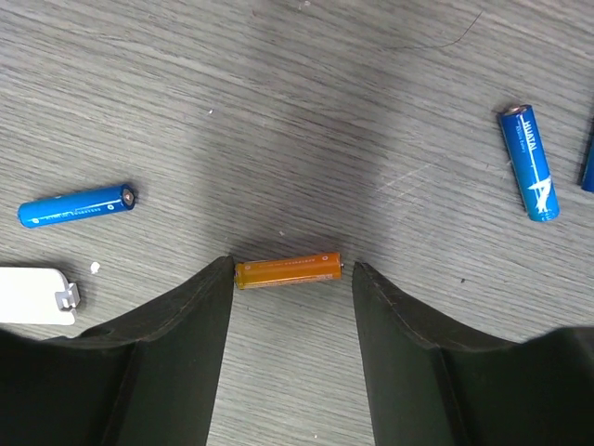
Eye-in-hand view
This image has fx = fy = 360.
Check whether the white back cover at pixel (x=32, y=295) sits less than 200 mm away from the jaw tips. Yes.
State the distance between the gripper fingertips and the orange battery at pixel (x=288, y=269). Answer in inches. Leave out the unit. 0.2
